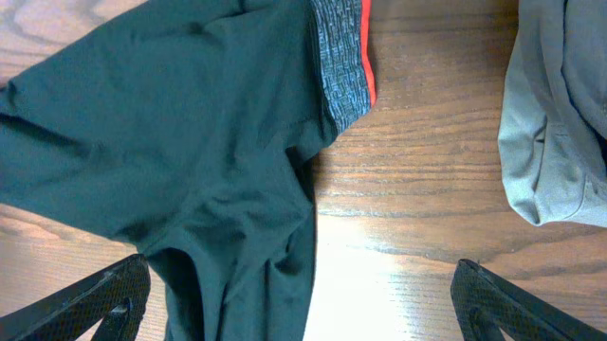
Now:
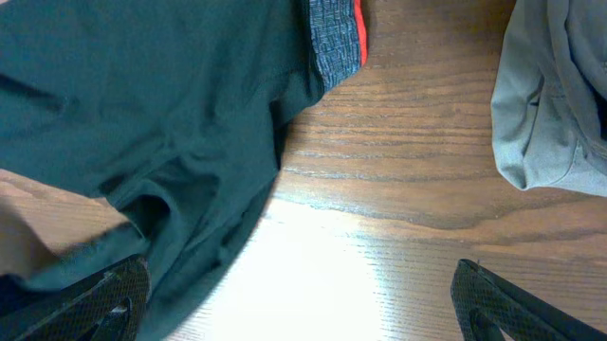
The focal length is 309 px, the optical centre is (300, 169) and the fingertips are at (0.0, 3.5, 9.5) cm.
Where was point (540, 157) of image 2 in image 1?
[550, 193]
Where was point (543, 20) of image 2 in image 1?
[541, 66]
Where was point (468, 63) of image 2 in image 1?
[472, 103]
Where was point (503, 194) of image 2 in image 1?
[517, 228]
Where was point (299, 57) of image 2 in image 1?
[312, 104]
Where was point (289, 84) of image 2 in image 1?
[304, 131]
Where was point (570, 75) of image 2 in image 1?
[571, 117]
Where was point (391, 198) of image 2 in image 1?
[406, 234]
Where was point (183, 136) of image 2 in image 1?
[207, 182]
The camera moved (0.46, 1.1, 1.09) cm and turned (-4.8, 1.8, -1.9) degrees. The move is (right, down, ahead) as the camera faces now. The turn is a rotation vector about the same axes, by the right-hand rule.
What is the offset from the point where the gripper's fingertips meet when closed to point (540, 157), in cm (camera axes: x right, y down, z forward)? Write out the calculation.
Same point in image 1: (550, 193)
Lens distortion: small
With the camera's turn undone = (550, 193) rotated by (4.8, -1.8, 1.9) degrees = (533, 175)
Disparity in y = 175 - 157 = 18 px
Pixels from centre = 175 - 169 = 6 px
Depth = (focal length * move down - pixels from centre * move ahead) / disparity = (309 * 1.1 - 6 * 1.09) / 18 = (339.9 - 6.54) / 18 = 333.36 / 18 = 18.5 cm
Right of the camera = (x - centre x) * depth / focal length = (540 - 300) * 18.5 / 309 = 14.4 cm
Down from the camera = (y - centre y) * depth / focal length = (157 - 169) * 18.5 / 309 = -0.7 cm
Offset = (right, down, depth) - fingertips = (14.4, -0.7, 18.5) - (0.0, 3.5, 9.5) = (14.4, -4.2, 9.0) cm
Between the fingers? no
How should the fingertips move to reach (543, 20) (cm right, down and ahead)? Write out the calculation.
Same point in image 1: (541, 66)
Lens distortion: small
With the camera's turn undone = (541, 66) rotated by (4.8, -1.8, 1.9) degrees = (536, 47)
Disparity in y = 47 - 20 = 27 px
Pixels from centre = 47 - 169 = -122 px
Depth = (focal length * move down - pixels from centre * move ahead) / disparity = (309 * 1.1 - (-122) * 1.09) / 27 = (339.9 - (-132.98)) / 27 = 472.88 / 27 = 17.5 cm
Right of the camera ≈ 14.0 cm
Down from the camera ≈ -8.6 cm
Offset = (right, down, depth) - fingertips = (14.0, -8.6, 17.5) - (0.0, 3.5, 9.5) = (14.0, -12.1, 8.0) cm
Between the fingers? no
